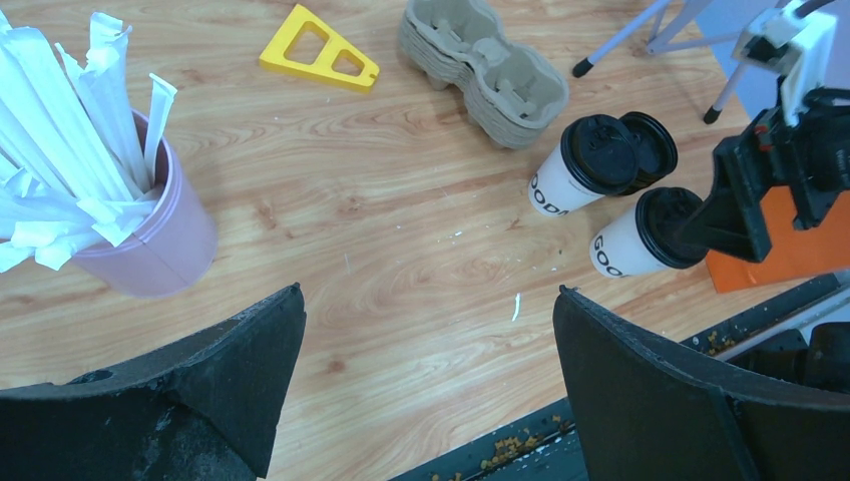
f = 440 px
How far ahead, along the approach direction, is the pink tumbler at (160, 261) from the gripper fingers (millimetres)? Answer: 113
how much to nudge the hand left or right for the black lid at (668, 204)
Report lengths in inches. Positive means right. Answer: 9.5
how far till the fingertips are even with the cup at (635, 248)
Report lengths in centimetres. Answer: 20.6
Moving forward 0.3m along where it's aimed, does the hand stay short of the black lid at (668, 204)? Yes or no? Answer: No
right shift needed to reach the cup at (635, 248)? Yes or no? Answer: Yes
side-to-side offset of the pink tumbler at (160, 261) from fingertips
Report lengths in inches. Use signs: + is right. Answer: -8.0
